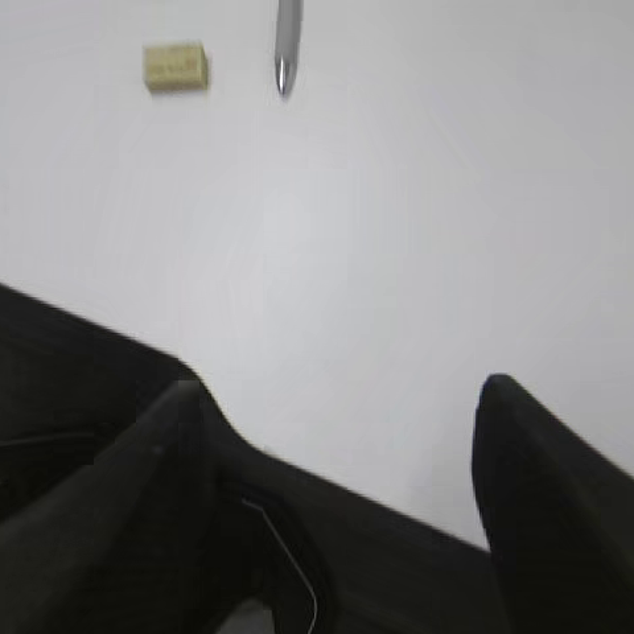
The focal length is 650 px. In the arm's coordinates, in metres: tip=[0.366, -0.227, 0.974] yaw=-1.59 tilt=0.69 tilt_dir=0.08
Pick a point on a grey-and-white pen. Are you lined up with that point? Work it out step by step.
Grey-and-white pen: pixel (287, 40)
Going straight down, the gripper lands at: (368, 448)
Gap right in the picture ≈ -0.040 m
Gap up in the picture ≈ 0.217 m
Picture right, in the arm's axes = (cos(yaw), sin(yaw)) = (cos(-1.59), sin(-1.59)) = (-0.019, -1.000)
Picture up, in the arm's axes = (-sin(yaw), cos(yaw)) = (1.000, -0.019)
Move = gap right × picture right + gap up × picture up = -0.040 × (-0.019, -1.000) + 0.217 × (1.000, -0.019) = (0.218, 0.036) m
New position = tip + move = (0.366, -0.227) + (0.218, 0.036) = (0.584, -0.191) m
Length of the move = √(0.218² + 0.036²) = 0.221 m
Lined up (within 0.02 m)? 0.221 ≥ 0.02, so no
